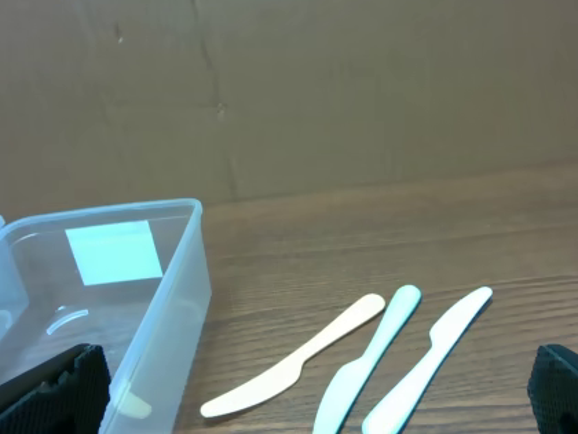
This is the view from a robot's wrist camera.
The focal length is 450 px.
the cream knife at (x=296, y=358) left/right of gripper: Left.
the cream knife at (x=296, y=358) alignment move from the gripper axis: Left by 1 cm / down by 18 cm.
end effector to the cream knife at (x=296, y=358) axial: 20 cm.
